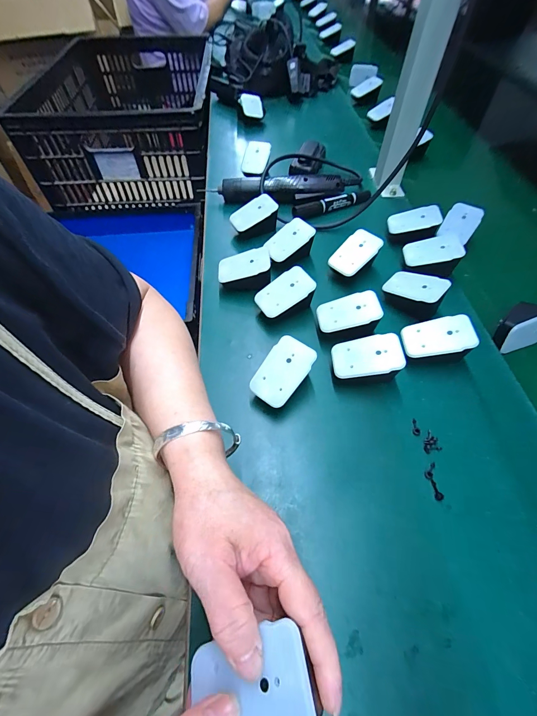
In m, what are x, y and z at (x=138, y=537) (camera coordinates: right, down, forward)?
(-0.080, 0.110, 0.195)

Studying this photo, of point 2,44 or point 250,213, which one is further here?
point 2,44

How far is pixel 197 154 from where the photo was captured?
0.783m

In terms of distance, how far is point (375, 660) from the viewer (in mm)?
226

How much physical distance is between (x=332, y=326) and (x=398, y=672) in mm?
289

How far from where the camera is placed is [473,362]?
0.355m

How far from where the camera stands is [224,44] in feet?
3.092

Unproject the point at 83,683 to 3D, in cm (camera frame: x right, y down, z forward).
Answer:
(-10.3, 18.1, 17.6)

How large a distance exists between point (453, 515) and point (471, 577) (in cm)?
4.4

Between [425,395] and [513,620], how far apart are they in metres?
0.187

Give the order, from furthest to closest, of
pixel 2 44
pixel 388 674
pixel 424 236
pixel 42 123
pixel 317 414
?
pixel 2 44
pixel 42 123
pixel 424 236
pixel 317 414
pixel 388 674

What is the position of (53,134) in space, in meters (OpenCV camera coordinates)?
(-0.506, -0.524, 0.745)

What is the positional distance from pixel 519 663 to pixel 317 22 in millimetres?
1622

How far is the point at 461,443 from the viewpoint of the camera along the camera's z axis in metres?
0.309

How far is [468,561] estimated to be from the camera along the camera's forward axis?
257 millimetres

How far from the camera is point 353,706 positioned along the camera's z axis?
21.2 centimetres

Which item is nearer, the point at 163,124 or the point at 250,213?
the point at 250,213

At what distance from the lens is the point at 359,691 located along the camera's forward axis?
21.7 centimetres

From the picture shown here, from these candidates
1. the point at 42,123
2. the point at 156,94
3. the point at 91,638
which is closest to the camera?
the point at 91,638

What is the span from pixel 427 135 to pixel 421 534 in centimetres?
65.1

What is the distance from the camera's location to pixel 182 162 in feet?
2.651

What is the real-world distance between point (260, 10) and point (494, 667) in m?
1.725
